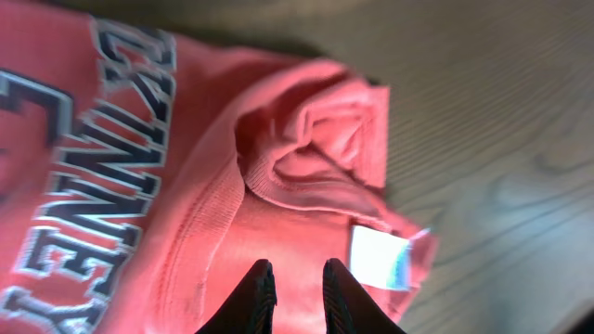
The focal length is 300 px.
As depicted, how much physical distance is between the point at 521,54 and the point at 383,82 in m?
0.161

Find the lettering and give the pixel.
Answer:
(83,186)

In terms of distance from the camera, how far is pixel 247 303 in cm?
6.5

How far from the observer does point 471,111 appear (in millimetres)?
269

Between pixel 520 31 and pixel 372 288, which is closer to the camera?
pixel 372 288

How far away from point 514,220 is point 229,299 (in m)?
0.319

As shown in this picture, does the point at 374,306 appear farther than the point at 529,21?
No

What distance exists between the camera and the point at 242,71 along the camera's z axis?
0.614 ft

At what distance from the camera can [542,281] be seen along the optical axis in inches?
12.12

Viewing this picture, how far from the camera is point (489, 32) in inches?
10.75

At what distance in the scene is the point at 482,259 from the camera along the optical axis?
0.279m

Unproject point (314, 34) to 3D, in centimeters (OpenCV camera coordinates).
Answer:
(1.1, -9.6, 21.7)

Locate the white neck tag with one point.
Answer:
(380, 260)

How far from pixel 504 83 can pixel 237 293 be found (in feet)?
1.037

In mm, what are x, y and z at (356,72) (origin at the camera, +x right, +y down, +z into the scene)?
(44, -72, 229)

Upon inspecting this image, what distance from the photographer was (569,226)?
320 mm

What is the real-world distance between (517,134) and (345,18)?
205 millimetres

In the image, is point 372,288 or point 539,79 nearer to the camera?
point 372,288

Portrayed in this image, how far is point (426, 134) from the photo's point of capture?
253mm
